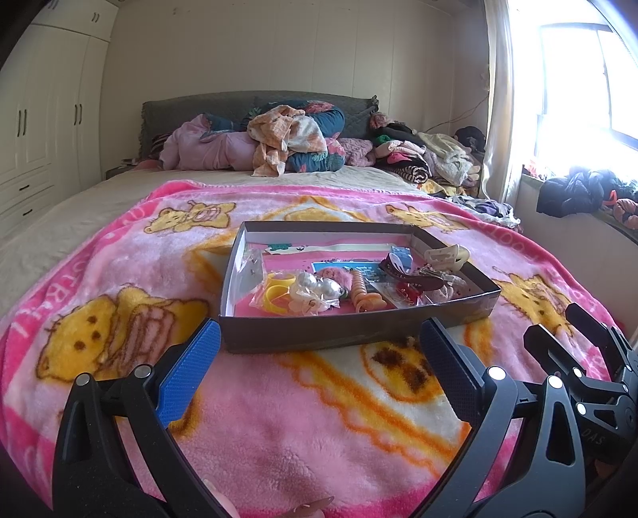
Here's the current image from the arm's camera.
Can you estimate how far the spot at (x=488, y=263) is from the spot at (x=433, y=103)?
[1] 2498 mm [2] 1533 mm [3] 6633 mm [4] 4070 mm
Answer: [1] 2498 mm
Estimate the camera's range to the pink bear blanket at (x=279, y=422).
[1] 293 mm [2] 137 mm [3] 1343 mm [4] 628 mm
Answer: [2] 137 mm
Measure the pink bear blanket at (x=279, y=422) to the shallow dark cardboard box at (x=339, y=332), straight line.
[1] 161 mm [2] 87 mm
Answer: [2] 87 mm
